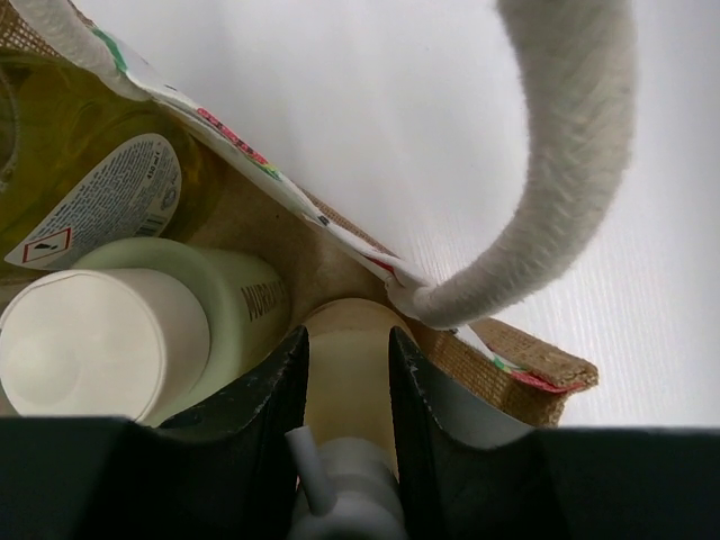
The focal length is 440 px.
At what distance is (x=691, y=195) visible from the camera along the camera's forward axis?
27.5 centimetres

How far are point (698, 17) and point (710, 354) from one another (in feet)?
0.694

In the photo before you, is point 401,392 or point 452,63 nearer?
point 401,392

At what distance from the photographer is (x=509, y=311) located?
0.897 ft

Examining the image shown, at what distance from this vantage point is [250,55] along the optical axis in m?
0.264

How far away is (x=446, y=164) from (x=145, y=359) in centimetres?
20.8

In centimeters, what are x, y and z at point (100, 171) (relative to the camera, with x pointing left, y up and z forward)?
(9.1, 3.6, 15.3)

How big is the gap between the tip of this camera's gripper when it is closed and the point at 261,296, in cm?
6.2

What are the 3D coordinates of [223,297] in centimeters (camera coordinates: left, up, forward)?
(4.8, -0.8, 15.3)

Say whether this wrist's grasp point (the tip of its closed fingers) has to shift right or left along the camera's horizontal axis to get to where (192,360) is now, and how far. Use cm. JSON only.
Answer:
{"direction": "left", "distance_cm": 4.6}

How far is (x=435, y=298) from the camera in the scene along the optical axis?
0.099 metres

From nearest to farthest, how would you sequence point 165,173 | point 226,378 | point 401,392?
point 401,392 → point 226,378 → point 165,173

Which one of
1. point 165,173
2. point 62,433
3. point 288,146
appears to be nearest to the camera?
point 62,433

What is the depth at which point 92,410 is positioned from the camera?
0.386 ft

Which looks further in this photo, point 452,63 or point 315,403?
point 452,63

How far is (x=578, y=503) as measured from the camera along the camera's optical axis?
0.101 ft

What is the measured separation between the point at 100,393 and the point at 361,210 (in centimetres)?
18.1

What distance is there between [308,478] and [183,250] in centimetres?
10.4

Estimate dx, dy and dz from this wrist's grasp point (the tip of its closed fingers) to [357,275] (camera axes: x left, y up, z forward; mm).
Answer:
(-2, 19, 116)

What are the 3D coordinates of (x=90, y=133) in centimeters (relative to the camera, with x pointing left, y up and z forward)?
(8.6, 4.5, 13.9)

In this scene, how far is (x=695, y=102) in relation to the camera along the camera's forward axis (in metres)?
0.273

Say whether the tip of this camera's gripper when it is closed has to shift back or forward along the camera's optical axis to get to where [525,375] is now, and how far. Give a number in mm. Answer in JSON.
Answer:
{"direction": "back", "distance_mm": 21}

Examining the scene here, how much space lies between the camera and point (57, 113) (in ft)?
0.414

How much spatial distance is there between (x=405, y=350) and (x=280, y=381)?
0.123ft

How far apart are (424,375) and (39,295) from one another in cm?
10.5

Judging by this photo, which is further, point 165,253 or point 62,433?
point 165,253

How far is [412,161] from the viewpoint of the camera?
10.59 inches
